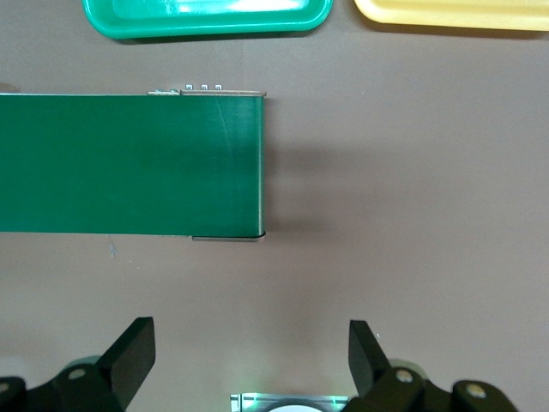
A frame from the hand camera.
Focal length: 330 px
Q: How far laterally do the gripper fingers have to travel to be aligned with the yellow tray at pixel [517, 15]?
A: Right: 257 mm
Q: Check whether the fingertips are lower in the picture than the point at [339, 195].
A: Yes
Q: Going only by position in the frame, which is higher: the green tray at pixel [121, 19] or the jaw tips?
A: The green tray at pixel [121, 19]
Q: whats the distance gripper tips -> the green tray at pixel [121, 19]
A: 360 mm
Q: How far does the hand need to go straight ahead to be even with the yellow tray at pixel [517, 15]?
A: 196 mm
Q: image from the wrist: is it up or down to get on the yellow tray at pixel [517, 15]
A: Up
